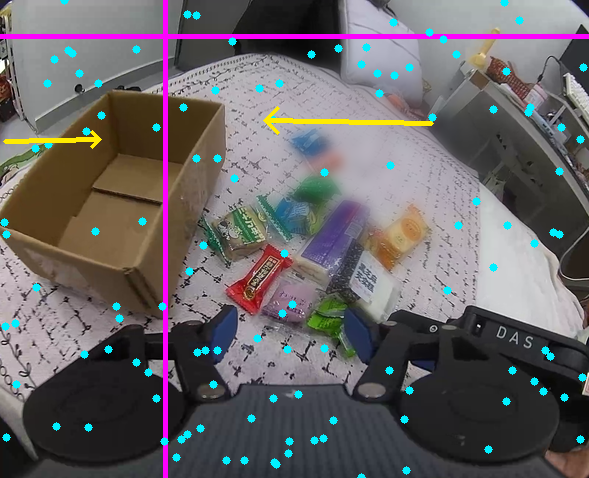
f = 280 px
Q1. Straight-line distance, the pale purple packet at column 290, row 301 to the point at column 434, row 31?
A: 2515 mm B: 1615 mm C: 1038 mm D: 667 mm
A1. C

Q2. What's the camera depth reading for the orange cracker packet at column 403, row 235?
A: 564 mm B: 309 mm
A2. B

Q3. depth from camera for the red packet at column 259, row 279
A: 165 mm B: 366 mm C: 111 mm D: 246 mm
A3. D

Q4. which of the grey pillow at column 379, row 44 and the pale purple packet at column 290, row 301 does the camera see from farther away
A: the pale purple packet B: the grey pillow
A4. B

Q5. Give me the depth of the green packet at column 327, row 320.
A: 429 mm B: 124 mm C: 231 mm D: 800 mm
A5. C

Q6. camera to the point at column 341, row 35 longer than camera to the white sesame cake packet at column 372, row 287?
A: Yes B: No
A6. A

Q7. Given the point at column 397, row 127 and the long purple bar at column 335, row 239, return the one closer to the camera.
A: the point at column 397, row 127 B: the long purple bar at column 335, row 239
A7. B

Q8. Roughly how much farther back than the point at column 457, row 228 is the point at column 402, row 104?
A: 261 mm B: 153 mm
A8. B

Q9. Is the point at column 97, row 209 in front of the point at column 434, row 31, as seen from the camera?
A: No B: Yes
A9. B

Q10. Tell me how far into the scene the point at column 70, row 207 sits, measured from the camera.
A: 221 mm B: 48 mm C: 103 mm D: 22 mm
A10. A

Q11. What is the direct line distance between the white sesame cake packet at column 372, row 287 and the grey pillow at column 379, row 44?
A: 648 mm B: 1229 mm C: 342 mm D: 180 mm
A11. A

